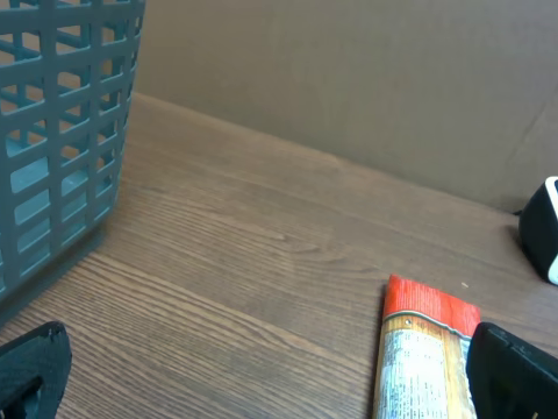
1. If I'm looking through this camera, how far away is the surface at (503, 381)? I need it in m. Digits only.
0.072
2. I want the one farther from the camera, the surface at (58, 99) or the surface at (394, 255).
surface at (394, 255)
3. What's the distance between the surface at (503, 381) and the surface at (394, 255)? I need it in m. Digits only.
0.369
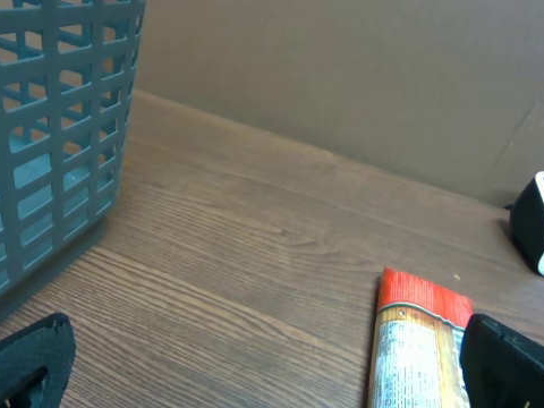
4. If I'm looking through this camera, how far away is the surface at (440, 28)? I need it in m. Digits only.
0.507
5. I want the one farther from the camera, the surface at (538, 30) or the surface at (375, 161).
surface at (375, 161)
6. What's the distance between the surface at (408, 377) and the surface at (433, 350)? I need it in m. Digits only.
0.036
